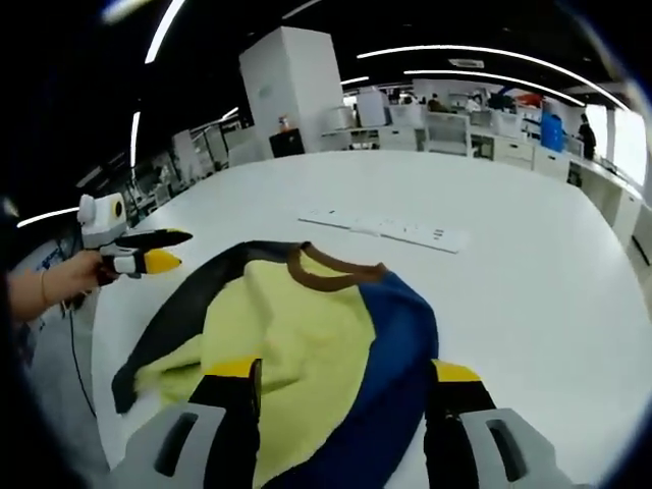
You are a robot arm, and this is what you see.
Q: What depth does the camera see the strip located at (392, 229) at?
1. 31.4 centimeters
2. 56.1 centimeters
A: 1
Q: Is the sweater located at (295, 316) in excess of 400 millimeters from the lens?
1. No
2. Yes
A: 1
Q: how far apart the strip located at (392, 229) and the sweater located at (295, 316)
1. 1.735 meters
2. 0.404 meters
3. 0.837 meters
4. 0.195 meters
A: 4
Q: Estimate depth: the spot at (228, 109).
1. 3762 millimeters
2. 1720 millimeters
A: 1
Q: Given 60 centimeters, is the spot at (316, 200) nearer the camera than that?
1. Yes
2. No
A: 1
